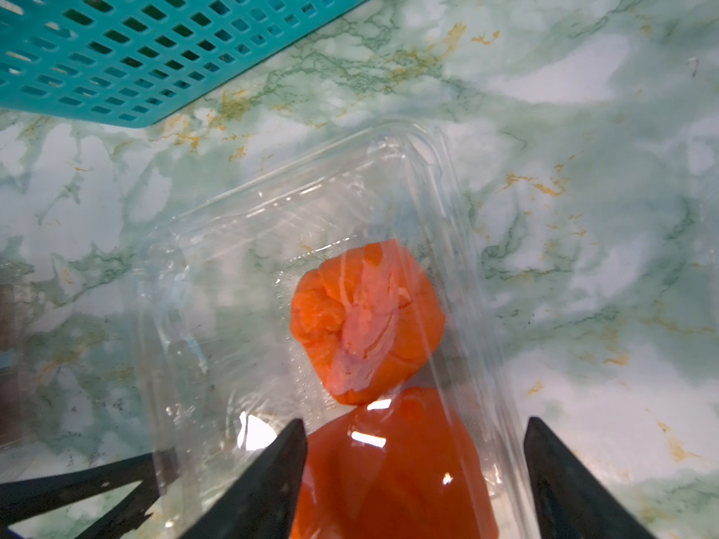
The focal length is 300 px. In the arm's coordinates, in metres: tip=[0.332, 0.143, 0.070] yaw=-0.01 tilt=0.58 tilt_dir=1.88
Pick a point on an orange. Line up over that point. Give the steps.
Orange: pixel (367, 315)
Going straight down, the gripper lands at: (431, 378)
Gap right in the picture: about -0.019 m
Gap up in the picture: about 0.034 m
Picture right, in the arm's axes = (cos(yaw), sin(yaw)) = (cos(-0.01), sin(-0.01)) = (1.000, -0.010)
Picture up, in the arm's axes = (-sin(yaw), cos(yaw)) = (0.010, 1.000)
Move = gap right * picture right + gap up * picture up = -0.019 * (1.000, -0.010) + 0.034 * (0.010, 1.000) = (-0.019, 0.034) m
New position = tip + move = (0.332, 0.143) + (-0.019, 0.034) = (0.313, 0.177) m
Distance to move = sqrt((-0.019)^2 + 0.034^2) = 0.039 m
Lined up to begin with (within 0.02 m)? 0.039 >= 0.02, so no
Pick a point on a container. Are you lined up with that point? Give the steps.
Container: pixel (226, 371)
Going straight down, the gripper lands at: (431, 378)
Gap right in the picture: about -0.126 m
Gap up in the picture: about -0.004 m
Picture right, in the arm's axes = (cos(yaw), sin(yaw)) = (cos(-0.01), sin(-0.01)) = (1.000, -0.010)
Picture up, in the arm's axes = (-sin(yaw), cos(yaw)) = (0.010, 1.000)
Move = gap right * picture right + gap up * picture up = -0.126 * (1.000, -0.010) + (-0.004) * (0.010, 1.000) = (-0.126, -0.003) m
New position = tip + move = (0.332, 0.143) + (-0.126, -0.003) = (0.206, 0.140) m
Distance to move = sqrt((-0.126)^2 + (-0.003)^2) = 0.126 m
Lined up (within 0.02 m)? 0.126 >= 0.02, so no
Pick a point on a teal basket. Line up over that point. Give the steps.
Teal basket: pixel (113, 62)
Going straight down, the gripper lands at: (431, 378)
Gap right in the picture: about -0.150 m
Gap up in the picture: about 0.145 m
Picture right, in the arm's axes = (cos(yaw), sin(yaw)) = (cos(-0.01), sin(-0.01)) = (1.000, -0.010)
Picture up, in the arm's axes = (-sin(yaw), cos(yaw)) = (0.010, 1.000)
Move = gap right * picture right + gap up * picture up = -0.150 * (1.000, -0.010) + 0.145 * (0.010, 1.000) = (-0.149, 0.146) m
New position = tip + move = (0.332, 0.143) + (-0.149, 0.146) = (0.183, 0.289) m
Distance to move = sqrt((-0.149)^2 + 0.146^2) = 0.209 m
Lined up to begin with (within 0.02 m)? 0.209 >= 0.02, so no
